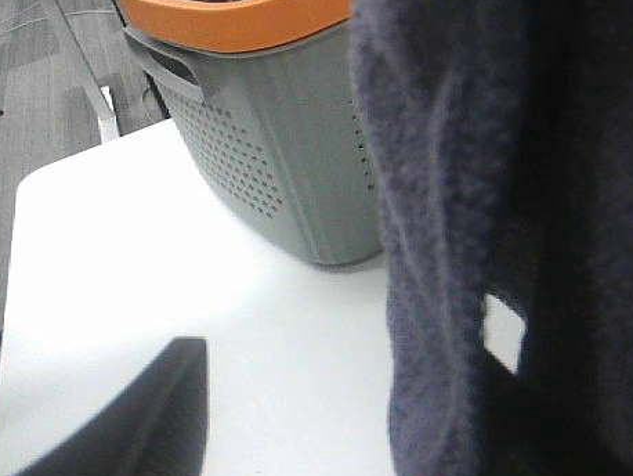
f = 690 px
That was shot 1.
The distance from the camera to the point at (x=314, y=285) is 47.3 centimeters.
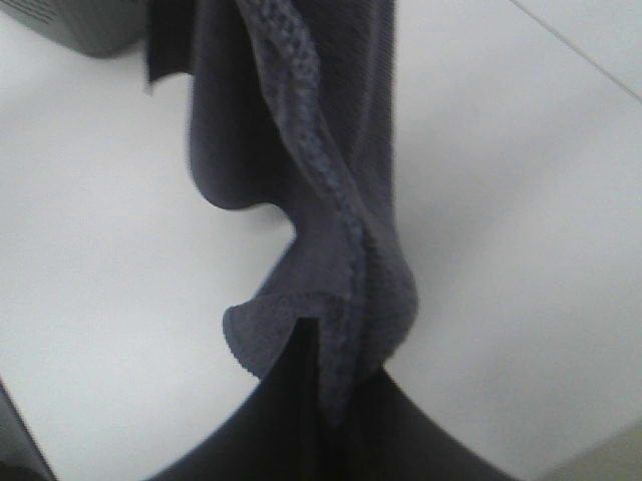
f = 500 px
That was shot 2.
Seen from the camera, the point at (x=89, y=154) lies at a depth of 42.9 centimeters.
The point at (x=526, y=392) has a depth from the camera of 38.7 centimeters.
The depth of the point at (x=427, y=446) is 6.8 centimeters.
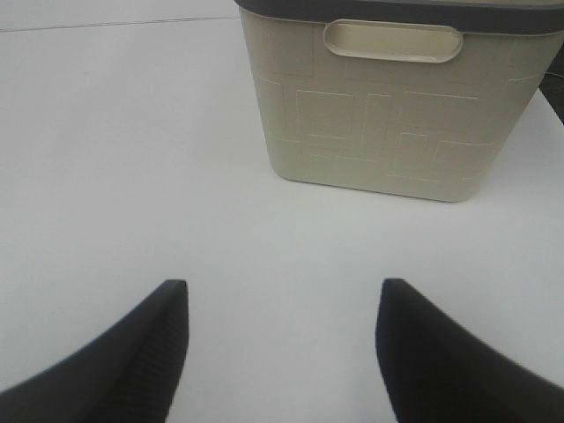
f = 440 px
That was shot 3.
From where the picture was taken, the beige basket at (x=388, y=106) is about 35.2 centimeters away.
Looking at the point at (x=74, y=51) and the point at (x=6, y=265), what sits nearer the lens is the point at (x=6, y=265).
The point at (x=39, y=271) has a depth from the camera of 41.2 centimeters.
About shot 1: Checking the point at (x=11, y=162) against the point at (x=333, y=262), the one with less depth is the point at (x=333, y=262).
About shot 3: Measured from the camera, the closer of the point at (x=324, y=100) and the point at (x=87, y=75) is the point at (x=324, y=100).
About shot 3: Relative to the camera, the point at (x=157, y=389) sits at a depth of 9.4 centimeters.
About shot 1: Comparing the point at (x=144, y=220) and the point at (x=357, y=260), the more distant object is the point at (x=144, y=220).
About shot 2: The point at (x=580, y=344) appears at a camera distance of 40.3 centimeters.
